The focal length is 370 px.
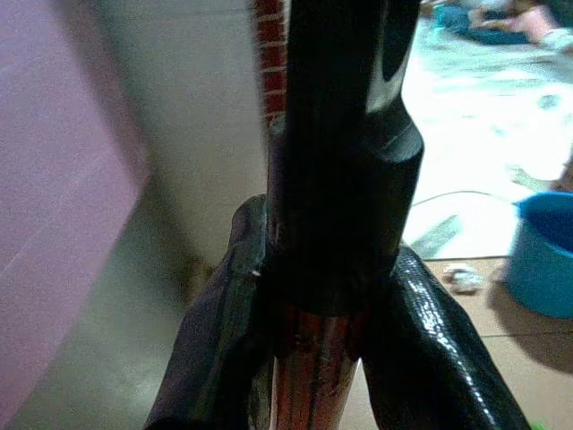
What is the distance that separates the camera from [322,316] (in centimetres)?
6.6

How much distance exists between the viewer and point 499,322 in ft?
3.098

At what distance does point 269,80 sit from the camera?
77.4 cm

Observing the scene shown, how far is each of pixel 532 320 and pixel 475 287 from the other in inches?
6.00

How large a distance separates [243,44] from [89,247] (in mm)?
489

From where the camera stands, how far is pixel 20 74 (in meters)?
0.411

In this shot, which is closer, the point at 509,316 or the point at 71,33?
the point at 71,33

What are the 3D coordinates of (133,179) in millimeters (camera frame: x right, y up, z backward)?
(-291, 67, -677)

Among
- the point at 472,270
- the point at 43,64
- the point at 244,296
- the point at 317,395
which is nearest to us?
the point at 244,296

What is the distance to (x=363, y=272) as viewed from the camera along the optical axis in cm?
6.1

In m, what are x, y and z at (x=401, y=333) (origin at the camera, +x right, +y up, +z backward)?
(0.019, -0.020, -0.061)

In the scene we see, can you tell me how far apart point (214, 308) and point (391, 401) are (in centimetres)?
3.5

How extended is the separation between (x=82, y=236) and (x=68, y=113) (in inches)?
6.62

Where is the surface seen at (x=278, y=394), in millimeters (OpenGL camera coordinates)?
(-3, -43, -88)

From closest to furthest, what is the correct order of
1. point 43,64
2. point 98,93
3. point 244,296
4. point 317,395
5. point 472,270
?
point 244,296 → point 317,395 → point 43,64 → point 98,93 → point 472,270

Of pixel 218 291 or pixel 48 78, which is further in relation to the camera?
pixel 48 78

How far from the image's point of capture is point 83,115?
52.5cm

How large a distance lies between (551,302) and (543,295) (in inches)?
1.10

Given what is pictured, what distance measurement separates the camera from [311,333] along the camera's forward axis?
0.069 metres

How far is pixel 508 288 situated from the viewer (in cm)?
101.7

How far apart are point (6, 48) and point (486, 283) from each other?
1.151 metres

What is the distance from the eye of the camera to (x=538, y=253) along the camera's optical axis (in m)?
0.873

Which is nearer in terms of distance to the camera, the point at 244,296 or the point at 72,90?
the point at 244,296
